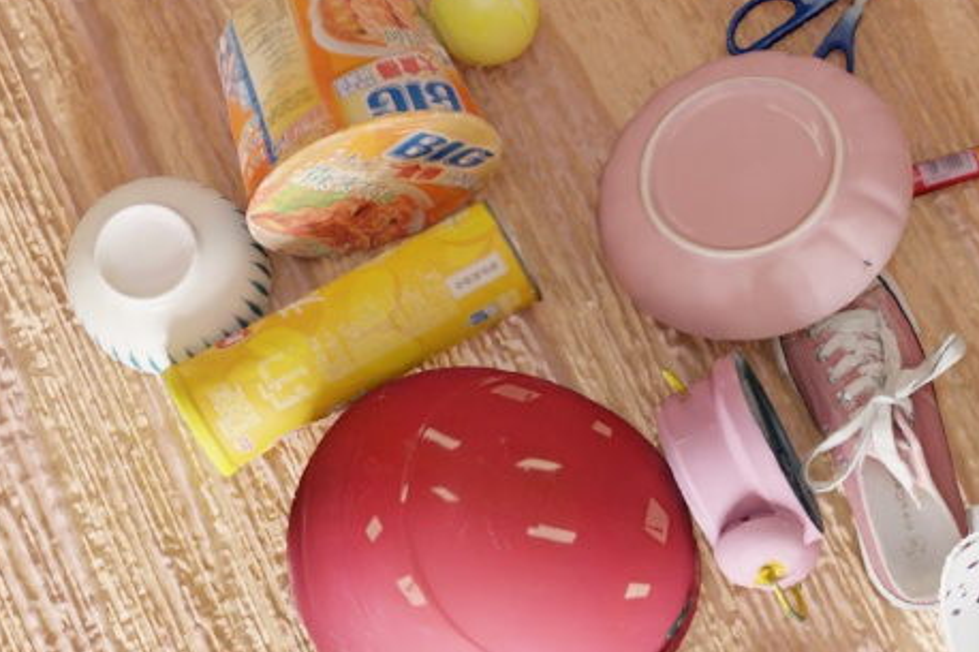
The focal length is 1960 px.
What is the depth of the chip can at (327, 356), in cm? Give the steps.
Edge pixels: (188, 428), (513, 244)
Real size across the view ≈ 21.7 cm
Apparent size = √((513 − 188)² + (428 − 244)²) = 373 px
Depth = focal length × real size ÷ apparent size = 1960 × 21.7 ÷ 373 = 114.0 cm
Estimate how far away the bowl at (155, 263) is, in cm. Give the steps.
Edge pixels: (65, 275), (271, 275)
Real size across the view ≈ 12.0 cm
Apparent size = 271 − 65 = 206 px
Depth = focal length × real size ÷ apparent size = 1960 × 12.0 ÷ 206 = 114.2 cm
